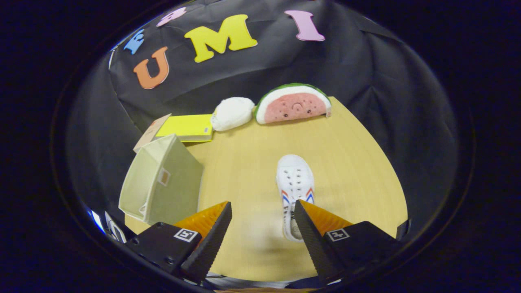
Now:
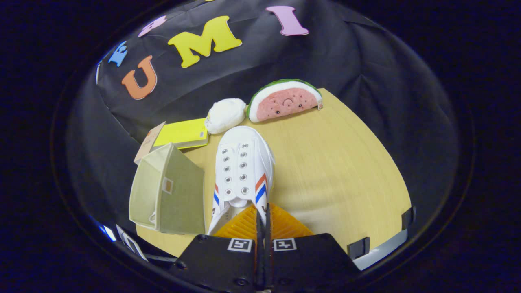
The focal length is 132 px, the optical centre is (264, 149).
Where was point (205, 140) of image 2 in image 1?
[209, 136]
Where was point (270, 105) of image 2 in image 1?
[279, 108]
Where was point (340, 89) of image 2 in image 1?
[350, 99]
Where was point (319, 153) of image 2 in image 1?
[323, 159]
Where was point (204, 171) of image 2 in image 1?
[204, 166]
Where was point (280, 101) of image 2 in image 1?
[289, 105]
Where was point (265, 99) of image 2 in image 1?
[275, 101]
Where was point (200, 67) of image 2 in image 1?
[212, 63]
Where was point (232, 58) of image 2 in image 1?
[245, 57]
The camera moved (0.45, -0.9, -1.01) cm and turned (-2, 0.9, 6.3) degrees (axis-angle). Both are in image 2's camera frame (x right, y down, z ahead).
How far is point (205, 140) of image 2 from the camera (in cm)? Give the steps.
Same point in image 1: (209, 136)
Lens distortion: small
Corrected for the turn = (209, 136) rotated by (2, -0.9, -6.3) degrees = (205, 138)
Disparity in y = 138 - 140 = -2 px, too small to triangulate
Depth ≈ 50.4 cm
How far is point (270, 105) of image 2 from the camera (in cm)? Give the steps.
Same point in image 1: (279, 108)
Lens distortion: too large to triangulate
Depth ≈ 44.5 cm
